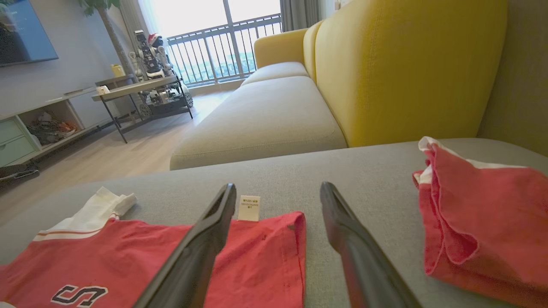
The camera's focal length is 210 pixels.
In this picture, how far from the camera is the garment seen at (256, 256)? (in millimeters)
Around 222 mm.
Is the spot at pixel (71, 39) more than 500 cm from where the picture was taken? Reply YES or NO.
NO.
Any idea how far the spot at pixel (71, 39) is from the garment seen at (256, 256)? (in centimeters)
Around 357.8 cm.
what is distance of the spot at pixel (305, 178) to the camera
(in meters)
Around 0.344 m.
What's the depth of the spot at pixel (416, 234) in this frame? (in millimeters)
Around 222 mm.
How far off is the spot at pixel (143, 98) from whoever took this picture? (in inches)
Around 108.1 in.
